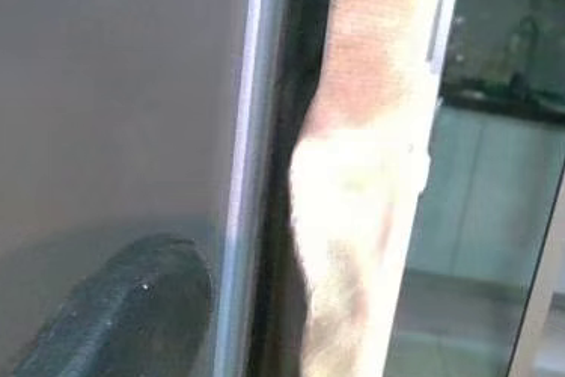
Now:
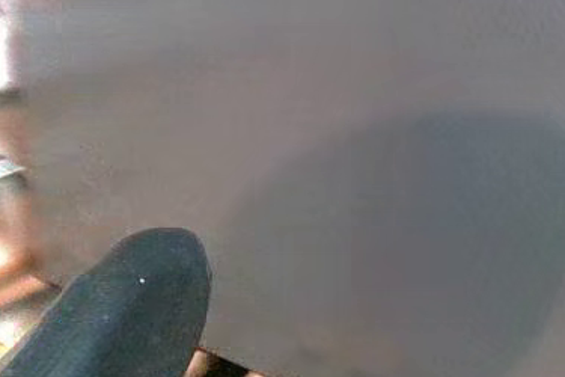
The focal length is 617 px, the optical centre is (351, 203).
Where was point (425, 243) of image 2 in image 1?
out of view
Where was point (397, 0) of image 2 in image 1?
out of view
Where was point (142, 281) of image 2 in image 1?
on the gripper
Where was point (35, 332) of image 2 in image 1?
on the gripper
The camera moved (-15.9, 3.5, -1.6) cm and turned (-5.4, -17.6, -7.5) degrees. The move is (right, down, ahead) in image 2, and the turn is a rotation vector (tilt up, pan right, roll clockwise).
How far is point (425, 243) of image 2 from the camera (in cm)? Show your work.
Same point in image 1: out of view, so can't triangulate
Depth ≈ 28.0 cm
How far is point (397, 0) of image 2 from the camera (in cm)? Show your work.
Same point in image 1: out of view, so can't triangulate
Depth ≈ 24.4 cm
